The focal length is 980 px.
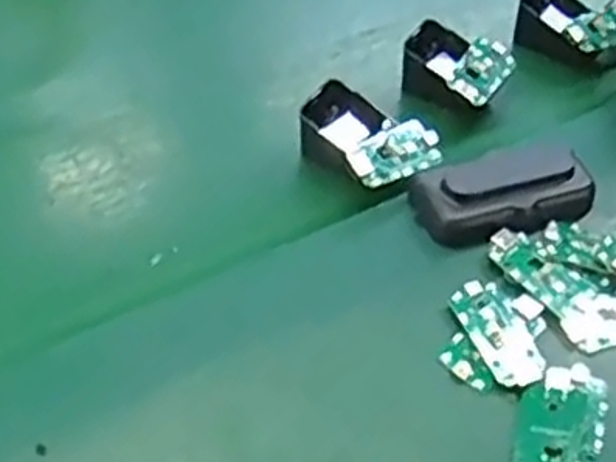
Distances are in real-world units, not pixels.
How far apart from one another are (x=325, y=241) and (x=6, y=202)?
17.8cm

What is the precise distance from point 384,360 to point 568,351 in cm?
9.7

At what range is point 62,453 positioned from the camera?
0.464m

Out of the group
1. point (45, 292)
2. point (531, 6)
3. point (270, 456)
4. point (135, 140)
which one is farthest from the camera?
point (531, 6)

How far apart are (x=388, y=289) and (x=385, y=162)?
0.085 meters

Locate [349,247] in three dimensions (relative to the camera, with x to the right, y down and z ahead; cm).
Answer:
(2.4, 0.9, 56.7)

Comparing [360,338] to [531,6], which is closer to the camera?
[360,338]

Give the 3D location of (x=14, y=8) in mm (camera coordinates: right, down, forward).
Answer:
(-238, -182, 809)

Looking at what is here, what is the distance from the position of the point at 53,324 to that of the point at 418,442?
0.203 metres

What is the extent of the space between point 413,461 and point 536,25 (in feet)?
1.156

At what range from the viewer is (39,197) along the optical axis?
562 mm

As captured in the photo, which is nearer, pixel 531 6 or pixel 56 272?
pixel 56 272

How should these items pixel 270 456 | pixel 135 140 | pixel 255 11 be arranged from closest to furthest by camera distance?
1. pixel 270 456
2. pixel 135 140
3. pixel 255 11

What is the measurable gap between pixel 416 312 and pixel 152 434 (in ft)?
0.496

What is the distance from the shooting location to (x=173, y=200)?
1.914 feet

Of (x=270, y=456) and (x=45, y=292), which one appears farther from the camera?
(x=45, y=292)

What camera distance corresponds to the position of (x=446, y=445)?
47.9 cm

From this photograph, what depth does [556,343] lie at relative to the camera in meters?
0.512

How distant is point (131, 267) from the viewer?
1.810 feet

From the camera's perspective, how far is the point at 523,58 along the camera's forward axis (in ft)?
2.263

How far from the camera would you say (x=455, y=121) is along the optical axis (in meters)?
0.638

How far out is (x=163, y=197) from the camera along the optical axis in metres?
0.583

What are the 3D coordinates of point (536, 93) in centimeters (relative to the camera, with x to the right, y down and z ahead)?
(16.1, -9.7, 67.8)
